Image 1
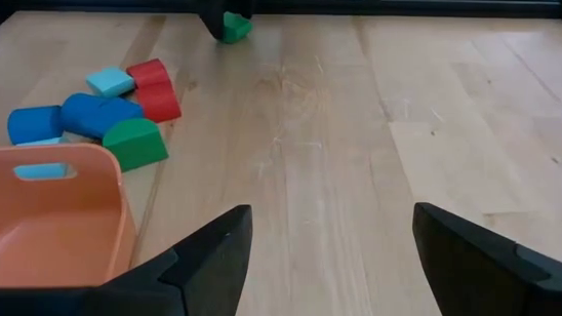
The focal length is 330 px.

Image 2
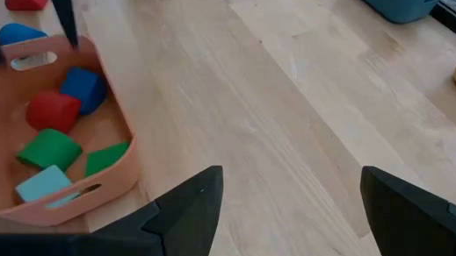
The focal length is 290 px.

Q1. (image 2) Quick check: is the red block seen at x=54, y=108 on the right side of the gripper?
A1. no

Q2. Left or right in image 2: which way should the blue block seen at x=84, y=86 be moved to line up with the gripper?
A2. right

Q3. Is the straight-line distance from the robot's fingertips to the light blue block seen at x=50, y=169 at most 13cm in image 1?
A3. no

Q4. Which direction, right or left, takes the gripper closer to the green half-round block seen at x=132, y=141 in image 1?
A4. left

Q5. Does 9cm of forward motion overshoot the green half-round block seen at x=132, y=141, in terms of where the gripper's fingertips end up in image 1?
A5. no

